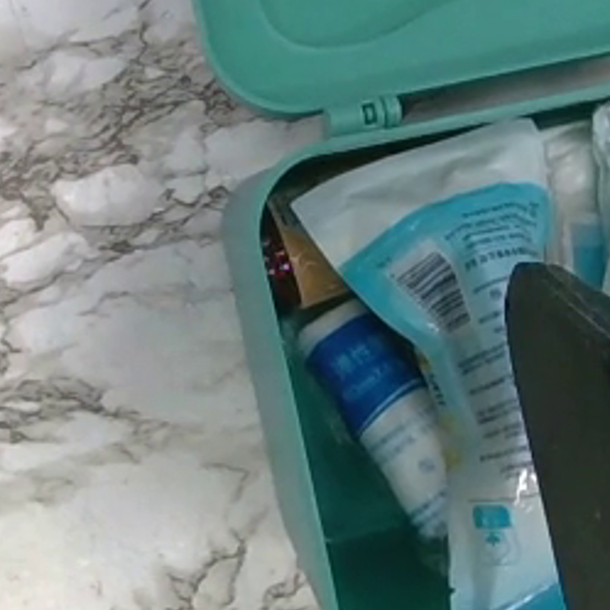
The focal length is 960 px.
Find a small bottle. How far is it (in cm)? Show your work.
Position in the image: (349, 349)
Opposite edges: (325, 314), (444, 491)
Apparent size = √((444 - 325)² + (491 - 314)²) = 213 px
Real size ≈ 7.2 cm
Depth = focal length · real size / apparent size = 960 · 7.2 / 213 = 32.5 cm
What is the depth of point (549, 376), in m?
0.129
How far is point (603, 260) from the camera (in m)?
0.339
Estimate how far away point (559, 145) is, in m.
0.343
